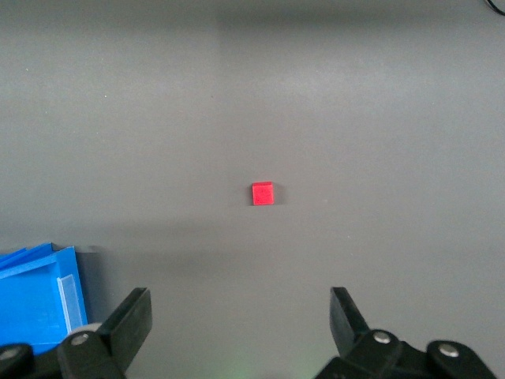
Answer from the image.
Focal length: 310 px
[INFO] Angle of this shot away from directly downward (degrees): 11 degrees
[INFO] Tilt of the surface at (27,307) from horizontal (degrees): 0 degrees
